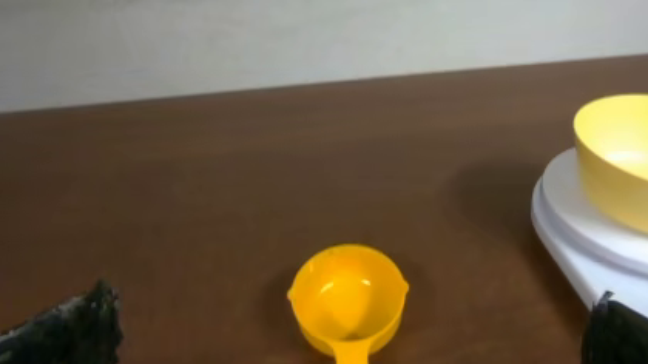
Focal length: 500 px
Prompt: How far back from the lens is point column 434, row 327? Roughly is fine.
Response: 31cm

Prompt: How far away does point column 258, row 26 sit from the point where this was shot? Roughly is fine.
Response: 58cm

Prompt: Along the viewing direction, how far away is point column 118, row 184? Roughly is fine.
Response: 46cm

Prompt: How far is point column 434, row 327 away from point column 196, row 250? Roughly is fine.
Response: 18cm

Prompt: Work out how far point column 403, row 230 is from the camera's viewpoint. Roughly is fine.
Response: 38cm

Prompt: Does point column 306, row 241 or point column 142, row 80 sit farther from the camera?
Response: point column 142, row 80

